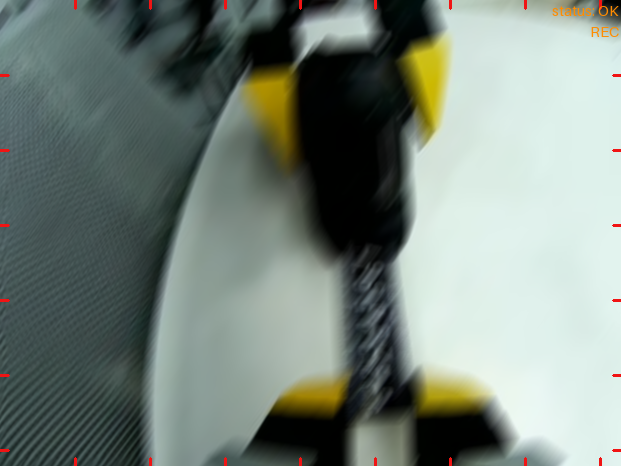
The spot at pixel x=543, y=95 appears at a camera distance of 202 millimeters.
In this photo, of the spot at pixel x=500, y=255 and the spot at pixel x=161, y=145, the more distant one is the spot at pixel x=161, y=145.
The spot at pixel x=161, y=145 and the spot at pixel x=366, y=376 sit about 221 millimeters from each other.
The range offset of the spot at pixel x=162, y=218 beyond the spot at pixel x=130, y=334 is 45 millimeters.
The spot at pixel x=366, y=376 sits 114 millimeters from the camera.
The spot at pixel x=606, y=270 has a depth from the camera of 115 millimeters.
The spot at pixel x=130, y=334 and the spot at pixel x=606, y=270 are 293 millimeters apart.
